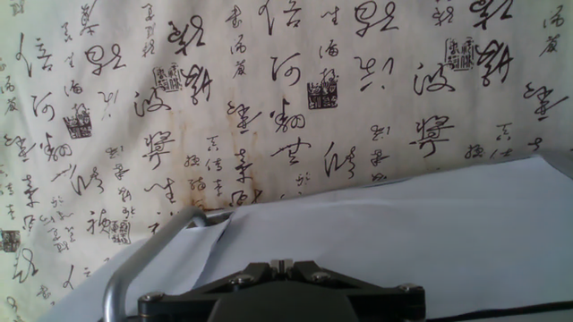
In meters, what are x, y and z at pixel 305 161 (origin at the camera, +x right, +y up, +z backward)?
(0.018, -0.005, -0.442)

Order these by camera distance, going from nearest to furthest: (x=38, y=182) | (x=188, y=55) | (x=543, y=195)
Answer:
(x=543, y=195) < (x=188, y=55) < (x=38, y=182)

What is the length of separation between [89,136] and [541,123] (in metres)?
0.486

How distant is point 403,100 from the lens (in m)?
0.410

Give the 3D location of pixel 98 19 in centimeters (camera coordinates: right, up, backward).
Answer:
(-20.5, 14.9, -43.8)

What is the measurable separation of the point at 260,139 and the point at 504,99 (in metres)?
0.249

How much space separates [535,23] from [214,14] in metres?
0.308

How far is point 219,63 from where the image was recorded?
43.2cm

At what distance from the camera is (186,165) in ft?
1.529

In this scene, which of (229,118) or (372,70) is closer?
(372,70)

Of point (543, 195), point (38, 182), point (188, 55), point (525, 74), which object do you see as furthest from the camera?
point (38, 182)

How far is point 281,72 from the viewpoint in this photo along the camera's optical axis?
423mm

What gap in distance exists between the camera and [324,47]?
0.410 m

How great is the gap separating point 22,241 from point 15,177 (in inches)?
3.38

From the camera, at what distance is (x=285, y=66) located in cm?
42.1

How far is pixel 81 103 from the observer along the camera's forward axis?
1.535 feet

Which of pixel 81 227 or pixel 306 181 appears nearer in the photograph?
pixel 306 181

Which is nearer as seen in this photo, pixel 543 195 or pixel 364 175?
pixel 543 195

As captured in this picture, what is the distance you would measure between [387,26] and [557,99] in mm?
176

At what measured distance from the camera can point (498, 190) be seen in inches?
13.16

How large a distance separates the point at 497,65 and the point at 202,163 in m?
0.321

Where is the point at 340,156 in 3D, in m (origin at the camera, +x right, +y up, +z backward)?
(0.056, 0.000, -0.434)

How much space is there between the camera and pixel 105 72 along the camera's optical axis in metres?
0.453
